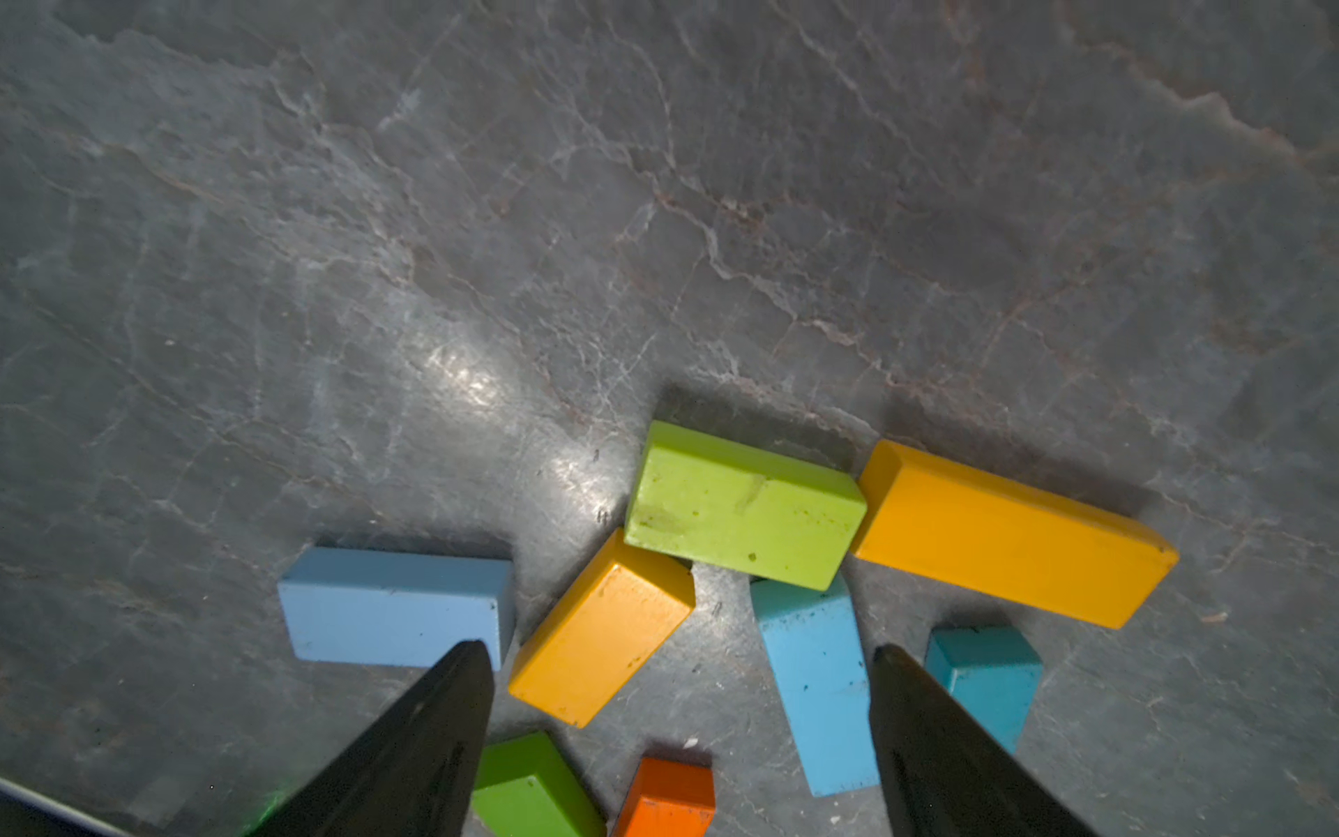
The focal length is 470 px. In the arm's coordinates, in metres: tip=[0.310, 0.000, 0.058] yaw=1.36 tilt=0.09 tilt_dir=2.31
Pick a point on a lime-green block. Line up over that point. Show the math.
Lime-green block: pixel (736, 507)
Spot straight below the gripper: (668, 553)
Offset right in the picture: about 0.018 m
Offset up in the picture: about 0.014 m
Picture right, in the arm's axes = (cos(yaw), sin(yaw)) = (cos(1.36), sin(1.36)) = (0.209, 0.978)
Picture up, in the arm's axes = (-sin(yaw), cos(yaw)) = (-0.978, 0.209)
Move = offset right * picture right + offset up * picture up = 0.018 * (0.209, 0.978) + 0.014 * (-0.978, 0.209) = (-0.010, 0.021) m
New position = tip + move = (0.310, 0.000) + (-0.010, 0.021) = (0.300, 0.021) m
Length of the move = sqrt((-0.010)^2 + 0.021^2) = 0.023 m
Already lined up (within 0.02 m)? 0.023 >= 0.02, so no
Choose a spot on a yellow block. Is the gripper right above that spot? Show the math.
Yellow block: pixel (964, 527)
Spot straight below the gripper: (668, 553)
Offset right in the picture: about 0.080 m
Offset up in the picture: about 0.007 m
Picture right, in the arm's axes = (cos(yaw), sin(yaw)) = (cos(1.36), sin(1.36)) = (0.209, 0.978)
Picture up, in the arm's axes = (-sin(yaw), cos(yaw)) = (-0.978, 0.209)
Move = offset right * picture right + offset up * picture up = 0.080 * (0.209, 0.978) + 0.007 * (-0.978, 0.209) = (0.010, 0.080) m
New position = tip + move = (0.310, 0.000) + (0.010, 0.080) = (0.320, 0.080) m
Length of the move = sqrt(0.010^2 + 0.080^2) = 0.081 m
Lined up (within 0.02 m)? 0.081 >= 0.02, so no
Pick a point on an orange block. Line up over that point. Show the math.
Orange block: pixel (671, 797)
Spot straight below the gripper: (668, 553)
Offset right in the picture: about 0.001 m
Offset up in the picture: about -0.106 m
Picture right, in the arm's axes = (cos(yaw), sin(yaw)) = (cos(1.36), sin(1.36)) = (0.209, 0.978)
Picture up, in the arm's axes = (-sin(yaw), cos(yaw)) = (-0.978, 0.209)
Move = offset right * picture right + offset up * picture up = 0.001 * (0.209, 0.978) + (-0.106) * (-0.978, 0.209) = (0.104, -0.021) m
New position = tip + move = (0.310, 0.000) + (0.104, -0.021) = (0.414, -0.021) m
Length of the move = sqrt(0.104^2 + (-0.021)^2) = 0.106 m
Already lined up (within 0.02 m)? 0.106 >= 0.02, so no
